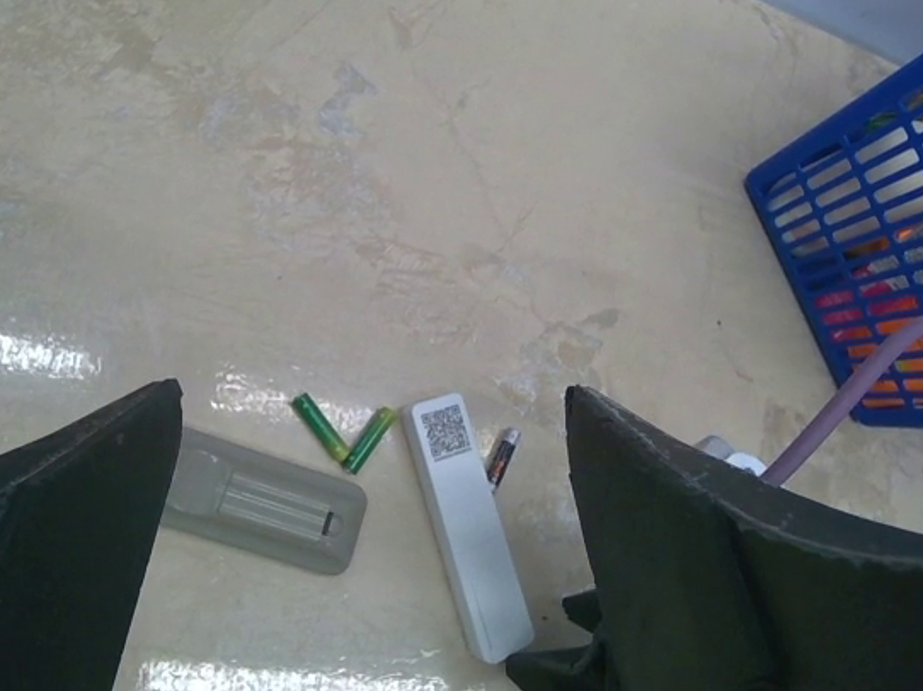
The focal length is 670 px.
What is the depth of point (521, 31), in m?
0.527
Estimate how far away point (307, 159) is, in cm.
42.9
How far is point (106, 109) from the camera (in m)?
0.391
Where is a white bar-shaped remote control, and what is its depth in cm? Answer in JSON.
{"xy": [489, 598], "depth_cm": 37.3}
